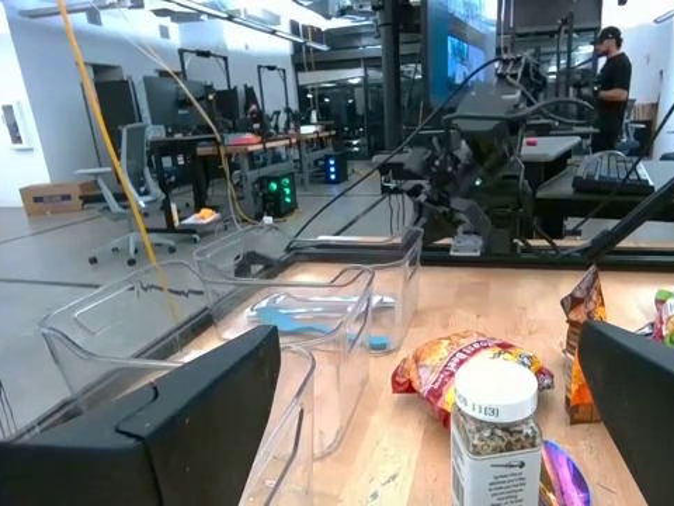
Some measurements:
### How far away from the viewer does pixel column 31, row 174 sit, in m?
5.654

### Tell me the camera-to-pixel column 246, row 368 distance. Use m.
0.089

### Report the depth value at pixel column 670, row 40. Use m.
3.827

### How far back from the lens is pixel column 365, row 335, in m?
0.428

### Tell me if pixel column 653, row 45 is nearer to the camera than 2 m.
no

